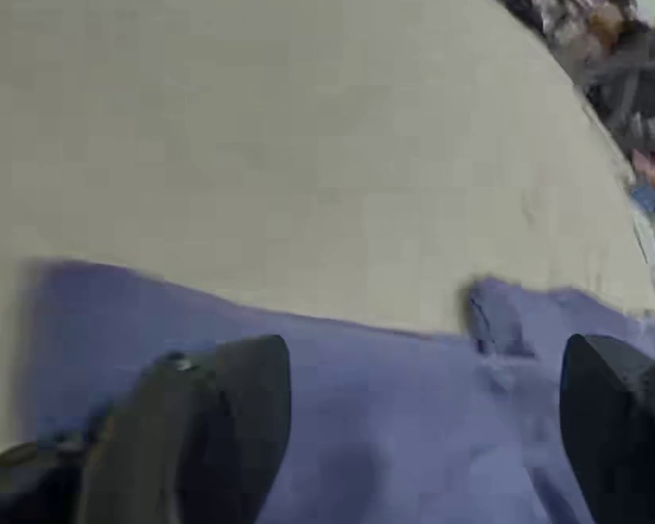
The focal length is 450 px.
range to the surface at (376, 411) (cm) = 19.3
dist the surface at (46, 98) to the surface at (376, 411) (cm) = 19.8
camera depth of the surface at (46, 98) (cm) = 17.5
